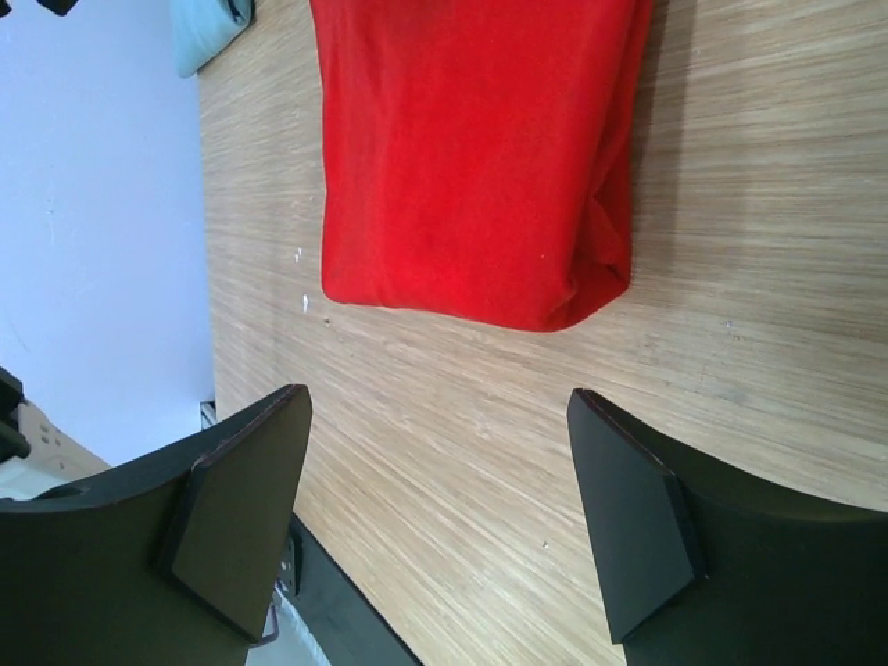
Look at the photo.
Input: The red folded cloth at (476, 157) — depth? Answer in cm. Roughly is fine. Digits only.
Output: 21
